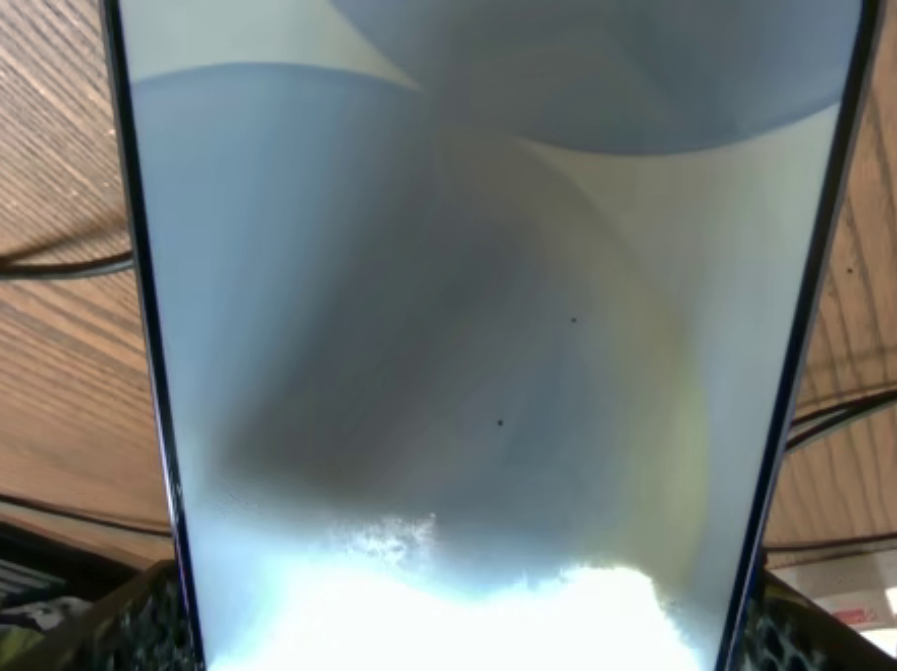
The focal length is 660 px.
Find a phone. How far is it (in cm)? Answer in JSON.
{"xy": [481, 199], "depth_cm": 6.6}
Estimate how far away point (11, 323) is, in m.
0.219
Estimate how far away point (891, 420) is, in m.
0.284
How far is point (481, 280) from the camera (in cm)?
6.9
